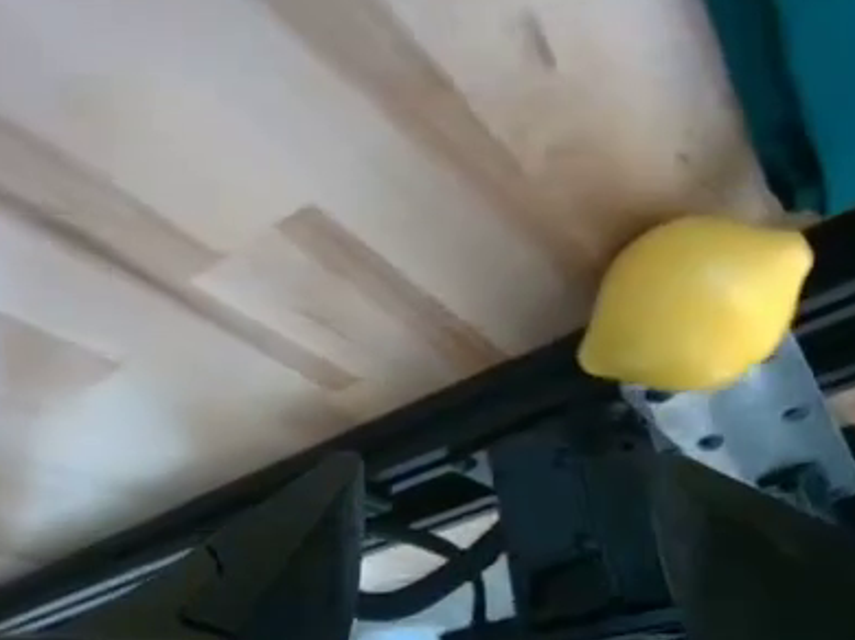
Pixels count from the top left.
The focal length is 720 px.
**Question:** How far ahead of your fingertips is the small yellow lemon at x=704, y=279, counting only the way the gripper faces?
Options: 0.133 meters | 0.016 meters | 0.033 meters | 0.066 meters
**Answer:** 0.066 meters

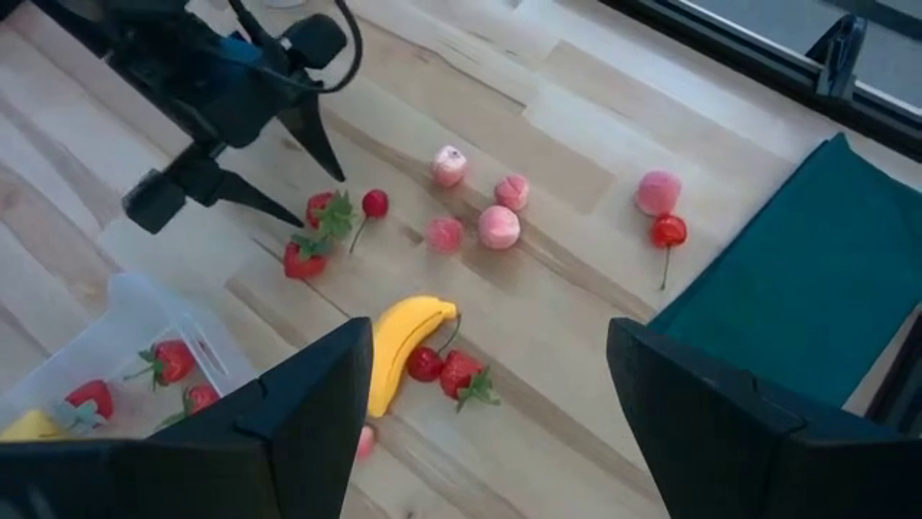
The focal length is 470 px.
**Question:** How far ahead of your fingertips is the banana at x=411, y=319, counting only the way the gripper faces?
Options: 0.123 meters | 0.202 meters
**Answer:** 0.202 meters

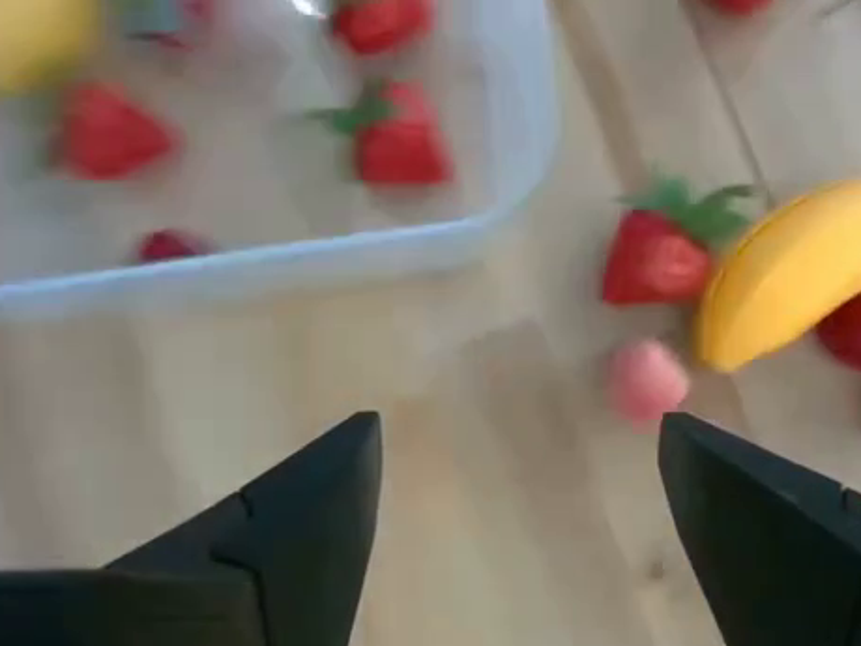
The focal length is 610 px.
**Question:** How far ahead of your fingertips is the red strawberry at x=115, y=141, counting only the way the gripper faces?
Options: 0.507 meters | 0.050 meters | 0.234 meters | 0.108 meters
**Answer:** 0.108 meters

